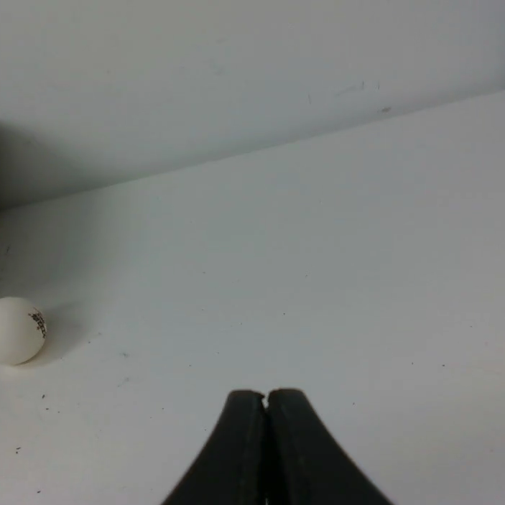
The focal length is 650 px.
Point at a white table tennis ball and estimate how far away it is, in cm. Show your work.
Pixel: (11, 322)
Edge pixels: (10, 297), (10, 364)
Span in the image = 364 − 297 = 67 px
Physical span ≈ 4.0 cm
Distance = focal length × physical span / span in the image = 650 × 4.0 / 67 = 38.8 cm
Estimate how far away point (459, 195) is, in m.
0.46
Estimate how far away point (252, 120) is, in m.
0.58
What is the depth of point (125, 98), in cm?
55.1
